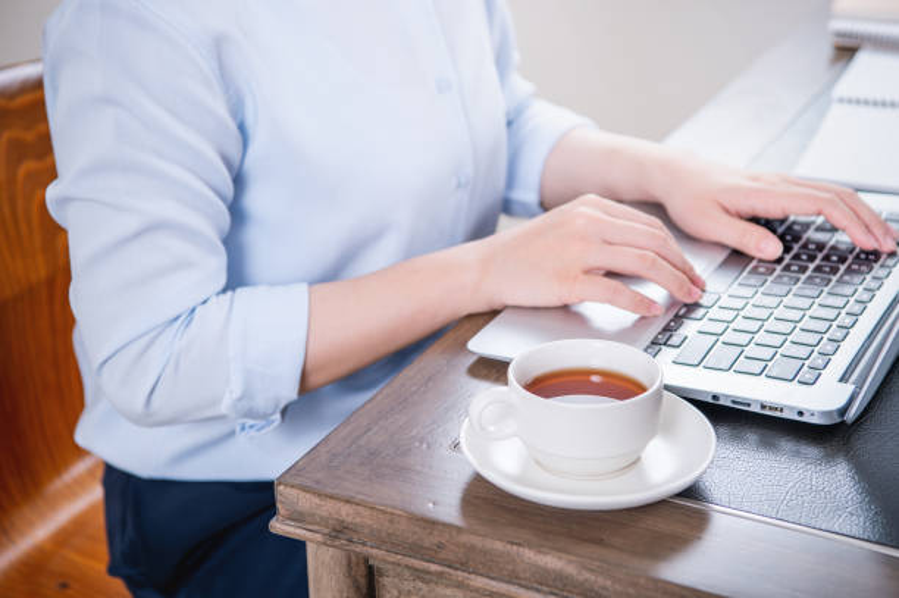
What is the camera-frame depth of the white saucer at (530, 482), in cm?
54.8
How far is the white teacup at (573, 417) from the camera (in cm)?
53.5
